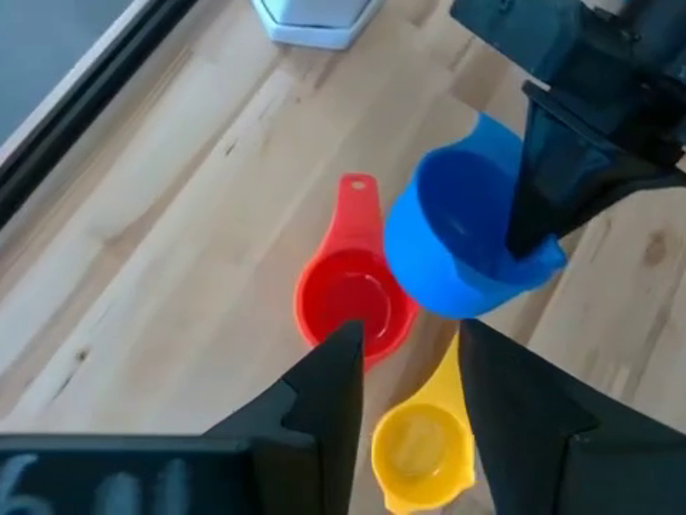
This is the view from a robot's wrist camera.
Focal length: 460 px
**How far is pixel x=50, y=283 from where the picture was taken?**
about 371 millimeters

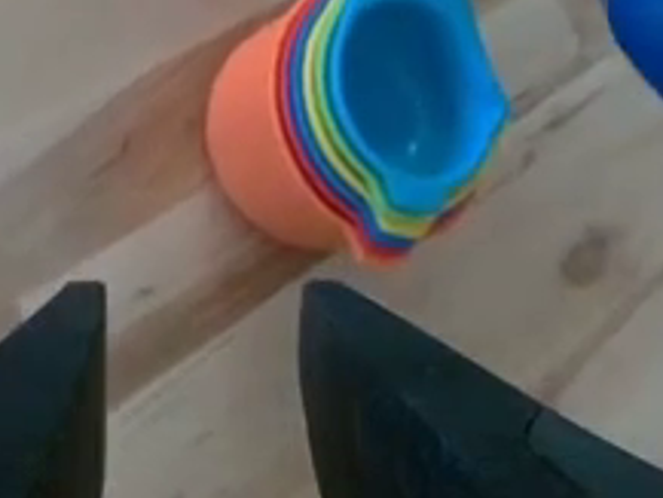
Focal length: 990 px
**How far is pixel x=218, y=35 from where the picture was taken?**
about 347 millimeters

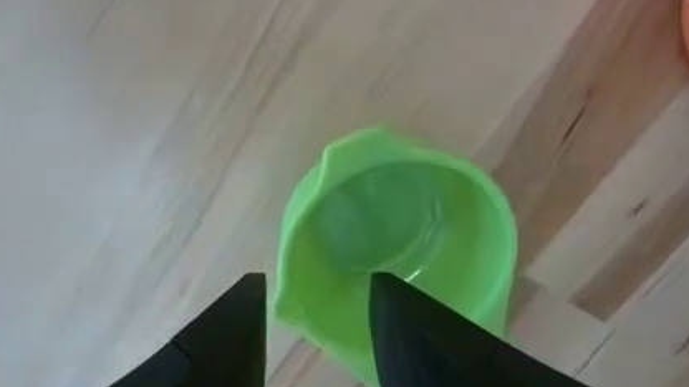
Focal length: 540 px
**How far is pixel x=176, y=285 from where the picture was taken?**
about 175 millimeters

